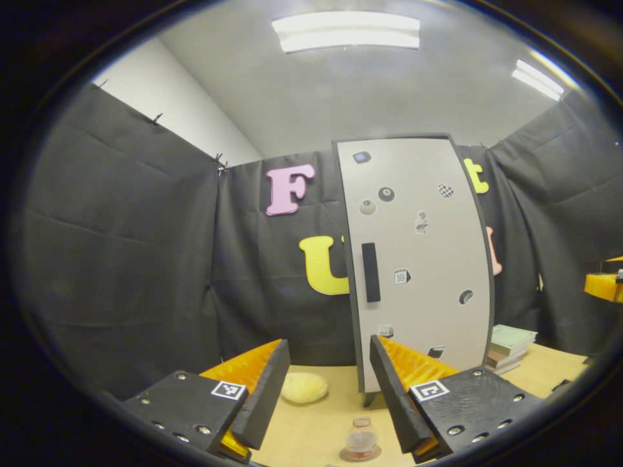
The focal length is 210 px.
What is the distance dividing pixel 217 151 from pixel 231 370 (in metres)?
2.167

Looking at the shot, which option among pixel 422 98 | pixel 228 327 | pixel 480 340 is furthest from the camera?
pixel 422 98

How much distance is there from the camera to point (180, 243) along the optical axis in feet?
2.955

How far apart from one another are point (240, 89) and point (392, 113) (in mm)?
1728

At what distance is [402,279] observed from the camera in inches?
18.66

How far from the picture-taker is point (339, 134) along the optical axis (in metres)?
2.414

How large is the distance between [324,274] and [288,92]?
206.1 centimetres

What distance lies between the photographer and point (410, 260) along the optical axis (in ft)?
1.561

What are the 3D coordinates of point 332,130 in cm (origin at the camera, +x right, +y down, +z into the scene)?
(24.2, -148.9, 234.2)

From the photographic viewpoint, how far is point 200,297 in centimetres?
93.2

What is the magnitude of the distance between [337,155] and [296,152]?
247.2 cm

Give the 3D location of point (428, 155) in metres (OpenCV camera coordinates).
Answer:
(0.354, -0.274, 0.523)

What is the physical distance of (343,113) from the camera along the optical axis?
6.639 ft

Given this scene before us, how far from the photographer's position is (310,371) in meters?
0.805

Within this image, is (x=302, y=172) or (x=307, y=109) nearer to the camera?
(x=302, y=172)

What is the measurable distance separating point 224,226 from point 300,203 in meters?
0.468

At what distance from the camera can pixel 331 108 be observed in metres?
1.951

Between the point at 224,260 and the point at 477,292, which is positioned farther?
the point at 224,260

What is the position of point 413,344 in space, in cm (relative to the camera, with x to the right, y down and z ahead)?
(26.2, 33.3, 42.6)

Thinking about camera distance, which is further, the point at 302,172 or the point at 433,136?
the point at 302,172

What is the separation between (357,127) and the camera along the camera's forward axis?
2240 mm

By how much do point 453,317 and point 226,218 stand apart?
1.201 meters

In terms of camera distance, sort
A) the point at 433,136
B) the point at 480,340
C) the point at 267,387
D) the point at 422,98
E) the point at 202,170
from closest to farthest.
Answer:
the point at 267,387, the point at 480,340, the point at 433,136, the point at 202,170, the point at 422,98
